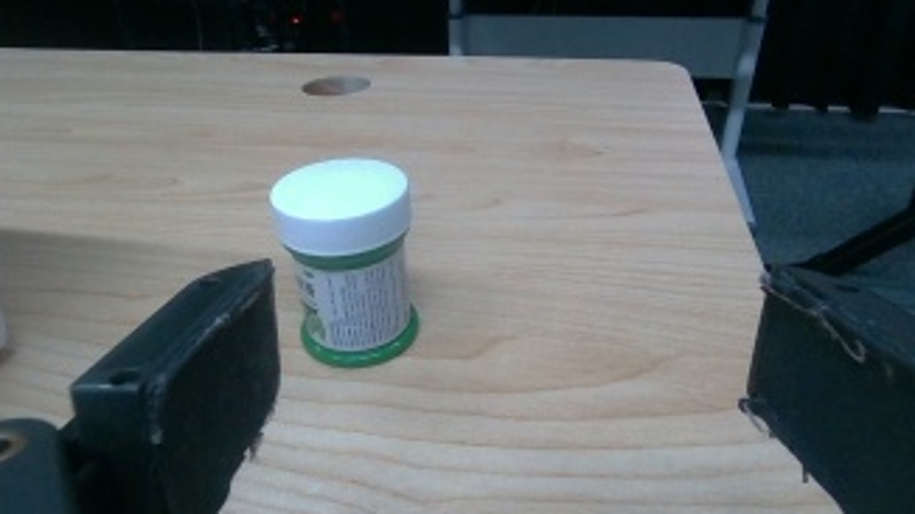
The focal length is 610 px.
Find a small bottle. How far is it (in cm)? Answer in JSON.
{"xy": [341, 198], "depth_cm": 17.2}
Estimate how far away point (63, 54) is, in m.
0.533
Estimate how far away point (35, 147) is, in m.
0.355
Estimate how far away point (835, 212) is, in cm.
155.2
